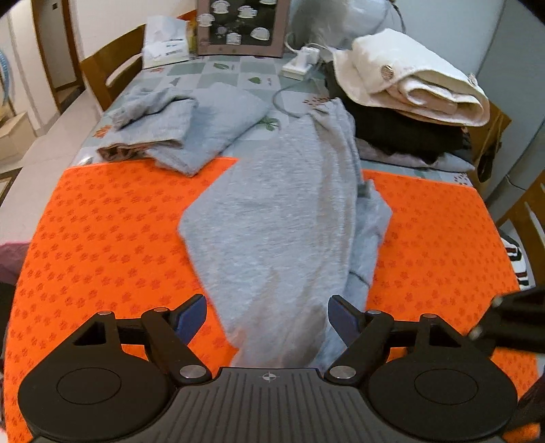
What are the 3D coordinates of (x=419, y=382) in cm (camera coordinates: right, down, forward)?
(4.0, 3.9, 5.1)

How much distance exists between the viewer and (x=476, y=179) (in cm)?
64.6

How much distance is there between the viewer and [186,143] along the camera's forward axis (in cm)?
32.3

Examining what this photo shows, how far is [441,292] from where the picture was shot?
0.271 m

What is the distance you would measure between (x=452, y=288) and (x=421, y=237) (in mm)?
88

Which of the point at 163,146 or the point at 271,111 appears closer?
the point at 163,146

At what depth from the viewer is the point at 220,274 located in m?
0.243

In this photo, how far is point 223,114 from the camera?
14.68 inches

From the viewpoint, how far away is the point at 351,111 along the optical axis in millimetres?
382

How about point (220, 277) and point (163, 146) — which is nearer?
point (220, 277)

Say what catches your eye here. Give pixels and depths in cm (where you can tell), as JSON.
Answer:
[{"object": "grey garment", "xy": [283, 211]}, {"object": "orange mat", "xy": [102, 245], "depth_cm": 26.1}]

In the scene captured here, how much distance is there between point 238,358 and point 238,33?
0.808 meters

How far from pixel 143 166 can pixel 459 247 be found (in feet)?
1.640

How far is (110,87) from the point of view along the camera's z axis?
0.477 metres

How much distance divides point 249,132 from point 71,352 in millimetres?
410

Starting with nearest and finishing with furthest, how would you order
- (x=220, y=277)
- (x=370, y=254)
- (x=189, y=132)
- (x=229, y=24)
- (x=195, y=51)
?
1. (x=370, y=254)
2. (x=220, y=277)
3. (x=189, y=132)
4. (x=229, y=24)
5. (x=195, y=51)

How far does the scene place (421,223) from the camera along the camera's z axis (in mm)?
331

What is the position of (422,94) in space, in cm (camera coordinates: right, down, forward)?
(22.2, -20.6, 27.5)
